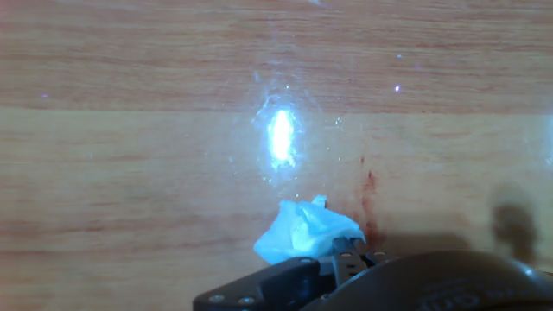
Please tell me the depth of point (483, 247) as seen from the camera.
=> ~25.9 cm
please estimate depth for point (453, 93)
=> ~26.5 cm
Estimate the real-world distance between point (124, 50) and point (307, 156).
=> ~14.9 cm
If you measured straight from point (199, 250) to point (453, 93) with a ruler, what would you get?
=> ~20.3 cm
